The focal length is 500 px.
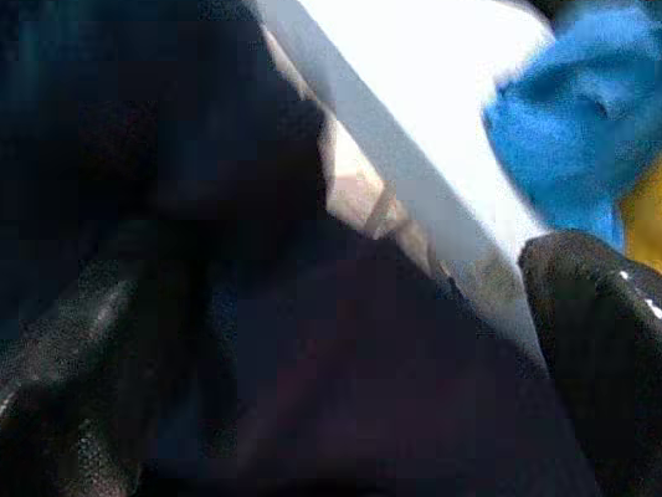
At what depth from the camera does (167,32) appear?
0.07 m

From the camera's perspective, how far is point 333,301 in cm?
9.5

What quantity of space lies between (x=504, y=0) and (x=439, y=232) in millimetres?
716

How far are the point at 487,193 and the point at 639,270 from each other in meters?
0.29

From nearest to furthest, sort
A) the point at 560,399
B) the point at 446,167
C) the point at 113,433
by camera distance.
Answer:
the point at 113,433 < the point at 560,399 < the point at 446,167

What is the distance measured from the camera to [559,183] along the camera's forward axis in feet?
1.24

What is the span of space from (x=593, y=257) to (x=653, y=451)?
29 millimetres

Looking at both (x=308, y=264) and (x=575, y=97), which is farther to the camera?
(x=575, y=97)

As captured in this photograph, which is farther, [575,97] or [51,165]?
[575,97]

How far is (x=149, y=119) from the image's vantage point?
0.07m

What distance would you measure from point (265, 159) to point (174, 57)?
0.02m

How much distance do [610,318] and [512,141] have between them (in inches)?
13.67

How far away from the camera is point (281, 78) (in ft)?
0.25

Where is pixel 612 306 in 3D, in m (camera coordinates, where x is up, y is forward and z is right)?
(-0.008, 0.073, 0.040)

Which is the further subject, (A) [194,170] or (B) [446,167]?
(B) [446,167]

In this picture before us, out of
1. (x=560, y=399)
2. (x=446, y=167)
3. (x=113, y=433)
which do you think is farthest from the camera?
(x=446, y=167)

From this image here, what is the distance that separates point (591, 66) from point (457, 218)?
17.2 cm

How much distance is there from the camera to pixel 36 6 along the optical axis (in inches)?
2.53

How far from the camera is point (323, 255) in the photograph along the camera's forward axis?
9.5cm

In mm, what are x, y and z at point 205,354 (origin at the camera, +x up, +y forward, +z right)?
(-18, 88, -22)

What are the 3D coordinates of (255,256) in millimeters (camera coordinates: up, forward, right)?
(-1, 91, -14)

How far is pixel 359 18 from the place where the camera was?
1.399ft

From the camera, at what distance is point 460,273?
0.34 metres
